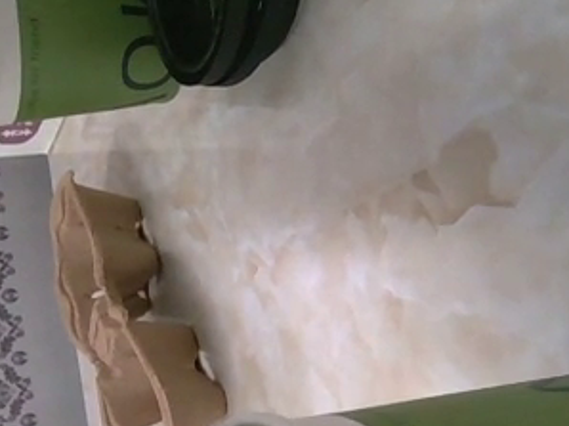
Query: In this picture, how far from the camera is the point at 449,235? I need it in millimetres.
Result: That's 244 mm.
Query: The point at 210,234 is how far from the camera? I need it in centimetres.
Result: Estimated at 40.3 cm.
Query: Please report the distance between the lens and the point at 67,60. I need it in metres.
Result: Its depth is about 0.339 m.
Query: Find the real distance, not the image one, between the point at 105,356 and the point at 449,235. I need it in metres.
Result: Roughly 0.273 m.
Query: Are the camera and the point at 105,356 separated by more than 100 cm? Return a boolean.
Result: False
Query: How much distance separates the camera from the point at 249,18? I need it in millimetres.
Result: Its depth is about 289 mm.
